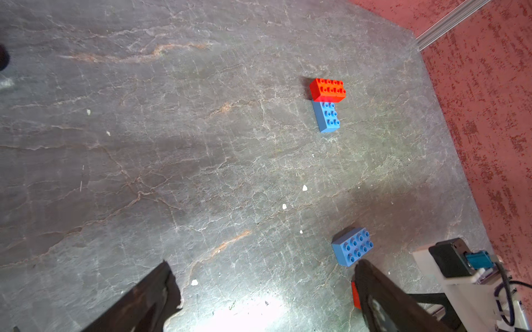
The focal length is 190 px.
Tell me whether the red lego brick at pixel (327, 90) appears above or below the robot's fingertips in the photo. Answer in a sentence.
The red lego brick at pixel (327, 90) appears above the robot's fingertips in the photo.
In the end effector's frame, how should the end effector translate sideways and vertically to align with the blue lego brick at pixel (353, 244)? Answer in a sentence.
In gripper coordinates, pointing the fingers straight at the blue lego brick at pixel (353, 244) calls for a shift of 13.6cm to the right and 14.2cm down.
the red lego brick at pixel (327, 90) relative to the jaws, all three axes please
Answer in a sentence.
To land the fingertips on the red lego brick at pixel (327, 90), translate the gripper 11.1cm to the right, 4.9cm up and 28.0cm forward.
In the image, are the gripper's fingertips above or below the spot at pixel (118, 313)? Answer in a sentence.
In the image, the gripper's fingertips are above the spot at pixel (118, 313).
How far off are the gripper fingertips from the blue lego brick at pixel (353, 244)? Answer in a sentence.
The distance separating the blue lego brick at pixel (353, 244) from the fingertips is 24.1cm.
